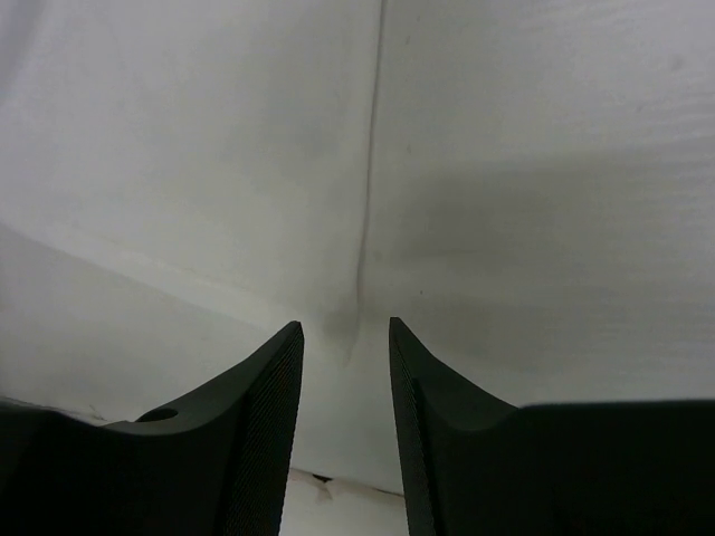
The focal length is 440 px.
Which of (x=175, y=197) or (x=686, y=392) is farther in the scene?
(x=175, y=197)

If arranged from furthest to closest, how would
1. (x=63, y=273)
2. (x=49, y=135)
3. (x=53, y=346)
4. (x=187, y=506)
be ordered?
(x=53, y=346) > (x=63, y=273) > (x=49, y=135) > (x=187, y=506)

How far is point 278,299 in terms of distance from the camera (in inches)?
7.91

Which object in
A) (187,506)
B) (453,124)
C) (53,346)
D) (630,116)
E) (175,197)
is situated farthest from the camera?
(53,346)

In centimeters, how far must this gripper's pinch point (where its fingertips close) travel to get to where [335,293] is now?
3.8

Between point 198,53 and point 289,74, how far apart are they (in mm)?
46

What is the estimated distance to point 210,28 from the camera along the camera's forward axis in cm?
17.1

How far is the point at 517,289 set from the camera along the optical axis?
5.89 inches

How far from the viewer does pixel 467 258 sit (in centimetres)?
15.4

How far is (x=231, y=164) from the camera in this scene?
18.8 cm

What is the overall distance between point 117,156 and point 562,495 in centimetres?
24.4

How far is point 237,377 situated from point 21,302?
31.1cm

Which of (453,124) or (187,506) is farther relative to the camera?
(453,124)

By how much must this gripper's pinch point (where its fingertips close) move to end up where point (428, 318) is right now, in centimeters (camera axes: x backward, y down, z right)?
(-2.0, -0.1, 3.1)

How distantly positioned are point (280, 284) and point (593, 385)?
0.13 meters

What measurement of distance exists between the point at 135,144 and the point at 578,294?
8.03 inches

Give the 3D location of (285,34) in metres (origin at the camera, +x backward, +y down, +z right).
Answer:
(-0.158, -0.086, -0.027)

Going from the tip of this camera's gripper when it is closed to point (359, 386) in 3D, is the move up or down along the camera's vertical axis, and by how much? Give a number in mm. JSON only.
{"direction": "down", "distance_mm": 32}

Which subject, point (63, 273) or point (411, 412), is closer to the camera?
point (411, 412)

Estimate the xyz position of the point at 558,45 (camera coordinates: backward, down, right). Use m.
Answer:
(-0.123, -0.064, 0.056)

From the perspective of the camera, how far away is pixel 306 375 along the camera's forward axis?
208 millimetres

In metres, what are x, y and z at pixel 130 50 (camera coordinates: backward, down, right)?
(-0.194, -0.099, -0.102)

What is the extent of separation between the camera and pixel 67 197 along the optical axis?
0.25 m

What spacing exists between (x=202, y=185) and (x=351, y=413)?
125mm

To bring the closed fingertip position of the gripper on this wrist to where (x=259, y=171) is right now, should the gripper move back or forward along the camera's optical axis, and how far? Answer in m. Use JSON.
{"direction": "forward", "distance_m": 0.033}

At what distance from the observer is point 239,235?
19.9 cm

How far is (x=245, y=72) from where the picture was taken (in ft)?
0.56
